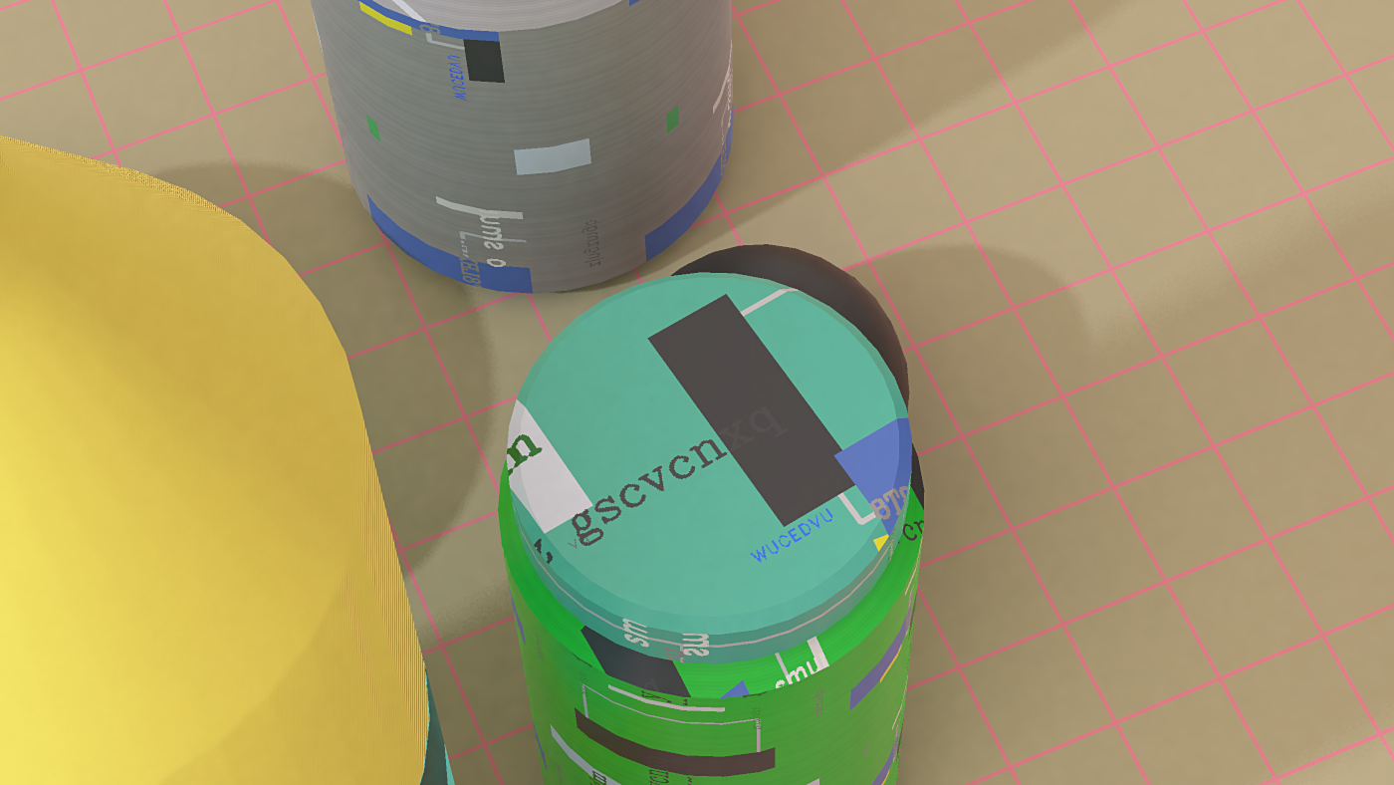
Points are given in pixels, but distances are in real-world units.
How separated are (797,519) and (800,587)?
11 mm

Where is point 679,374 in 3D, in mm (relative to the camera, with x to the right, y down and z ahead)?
(-3, -3, 474)

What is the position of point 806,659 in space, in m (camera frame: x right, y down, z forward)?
(0.017, 0.041, 0.471)

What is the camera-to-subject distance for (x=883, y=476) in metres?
0.47

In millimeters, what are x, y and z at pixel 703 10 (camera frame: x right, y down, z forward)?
(1, -71, 580)

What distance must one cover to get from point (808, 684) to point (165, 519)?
0.541 ft

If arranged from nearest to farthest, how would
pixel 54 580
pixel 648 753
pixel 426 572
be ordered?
pixel 54 580 → pixel 648 753 → pixel 426 572

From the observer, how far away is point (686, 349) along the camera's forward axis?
0.48 meters

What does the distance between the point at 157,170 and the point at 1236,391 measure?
0.23 metres

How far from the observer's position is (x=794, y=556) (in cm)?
45.9

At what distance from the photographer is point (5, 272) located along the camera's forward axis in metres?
0.31

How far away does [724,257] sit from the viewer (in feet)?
1.91

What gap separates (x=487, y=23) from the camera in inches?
21.58

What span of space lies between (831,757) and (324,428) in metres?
0.18

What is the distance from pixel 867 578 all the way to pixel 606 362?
52 millimetres

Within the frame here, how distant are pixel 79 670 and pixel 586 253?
0.30m

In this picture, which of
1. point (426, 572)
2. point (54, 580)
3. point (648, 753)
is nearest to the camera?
point (54, 580)

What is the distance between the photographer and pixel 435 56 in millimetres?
559

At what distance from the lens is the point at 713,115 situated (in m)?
0.62

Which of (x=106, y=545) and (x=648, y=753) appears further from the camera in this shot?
(x=648, y=753)

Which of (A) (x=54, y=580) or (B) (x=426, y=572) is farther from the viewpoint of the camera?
(B) (x=426, y=572)

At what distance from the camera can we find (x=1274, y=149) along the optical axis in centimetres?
65.0
